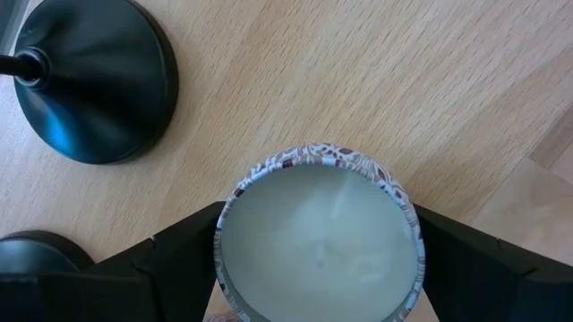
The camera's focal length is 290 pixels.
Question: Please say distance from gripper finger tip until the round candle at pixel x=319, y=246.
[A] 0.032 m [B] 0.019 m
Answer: B

